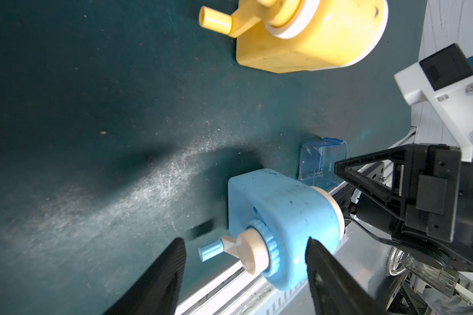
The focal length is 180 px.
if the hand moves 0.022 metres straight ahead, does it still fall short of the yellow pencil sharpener Yes.
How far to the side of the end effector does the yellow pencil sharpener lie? 0.027 metres to the right.
